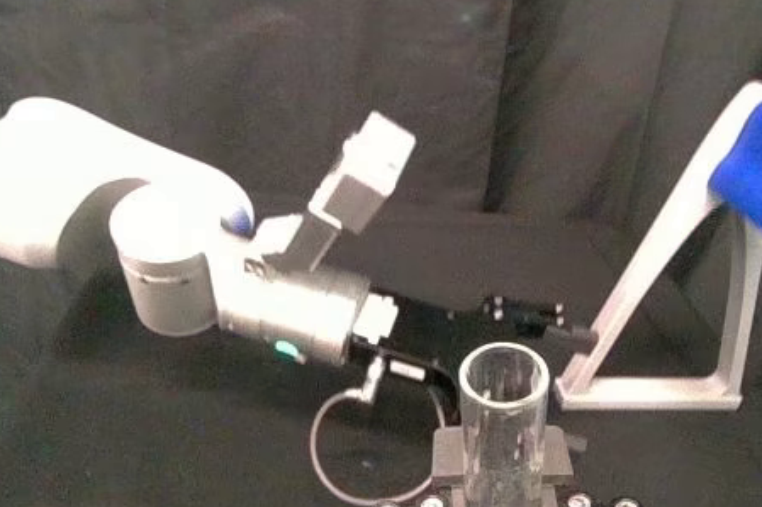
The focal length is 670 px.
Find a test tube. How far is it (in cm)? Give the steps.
Location: (504, 373)
Edges: (465, 462), (542, 462)
Apparent size = 542 − 465 = 77 px
Physical size ≈ 1.7 cm
Distance from the camera = focal length × physical size ÷ apparent size = 670 × 1.7 ÷ 77 = 14.8 cm
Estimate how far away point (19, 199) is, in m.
0.385
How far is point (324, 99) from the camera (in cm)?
79.3
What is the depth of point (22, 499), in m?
0.396
